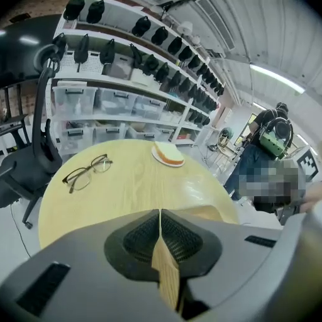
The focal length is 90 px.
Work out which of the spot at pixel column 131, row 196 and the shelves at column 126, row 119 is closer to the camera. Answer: the spot at pixel column 131, row 196
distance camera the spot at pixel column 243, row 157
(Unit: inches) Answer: approx. 47.7 inches
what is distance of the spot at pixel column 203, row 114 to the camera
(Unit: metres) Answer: approx. 2.005 metres
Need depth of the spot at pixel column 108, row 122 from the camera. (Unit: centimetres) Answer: approx. 113.6 centimetres
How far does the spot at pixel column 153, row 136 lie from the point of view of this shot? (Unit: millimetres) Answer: approx. 1333 millimetres
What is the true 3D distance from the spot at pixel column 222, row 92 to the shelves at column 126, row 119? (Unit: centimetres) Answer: approx. 226.4 centimetres
